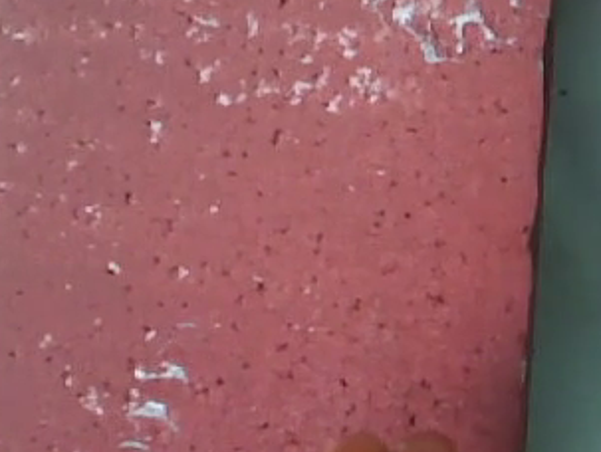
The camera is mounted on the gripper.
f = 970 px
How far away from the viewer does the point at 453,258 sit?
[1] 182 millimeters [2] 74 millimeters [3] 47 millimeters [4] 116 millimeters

1

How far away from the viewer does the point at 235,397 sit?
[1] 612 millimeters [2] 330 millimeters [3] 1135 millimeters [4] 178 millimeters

4

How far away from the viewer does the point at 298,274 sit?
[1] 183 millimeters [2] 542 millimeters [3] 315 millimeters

1

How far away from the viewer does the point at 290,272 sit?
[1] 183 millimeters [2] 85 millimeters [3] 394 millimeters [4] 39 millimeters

1

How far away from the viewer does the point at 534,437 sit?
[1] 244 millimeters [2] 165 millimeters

1

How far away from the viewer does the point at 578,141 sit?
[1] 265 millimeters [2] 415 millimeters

1

